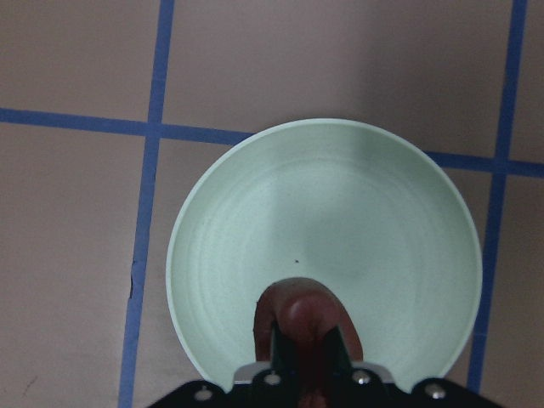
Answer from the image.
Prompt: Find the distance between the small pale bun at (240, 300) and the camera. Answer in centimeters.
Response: I can't see the small pale bun here.

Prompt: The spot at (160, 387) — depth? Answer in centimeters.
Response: The spot at (160, 387) is at a depth of 27.5 cm.

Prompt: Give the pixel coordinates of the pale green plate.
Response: (340, 212)

